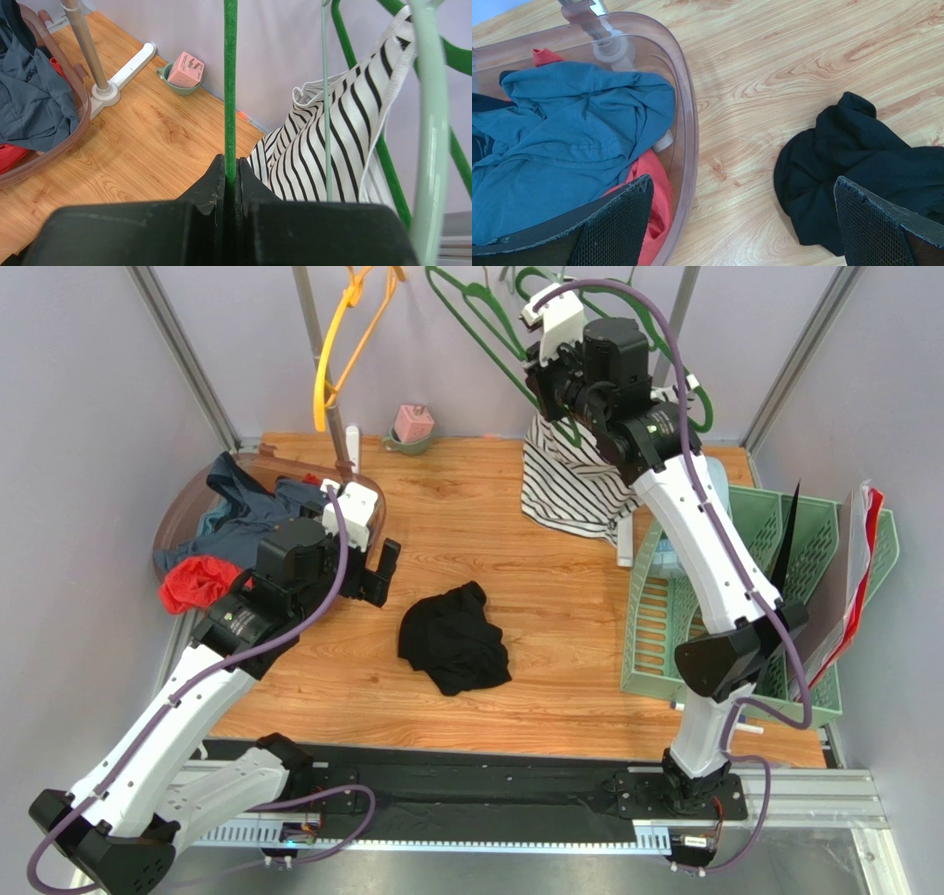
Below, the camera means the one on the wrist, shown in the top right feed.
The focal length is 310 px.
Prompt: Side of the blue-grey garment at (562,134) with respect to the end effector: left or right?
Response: Left

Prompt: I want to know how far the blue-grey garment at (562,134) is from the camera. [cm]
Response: About 39.2 cm

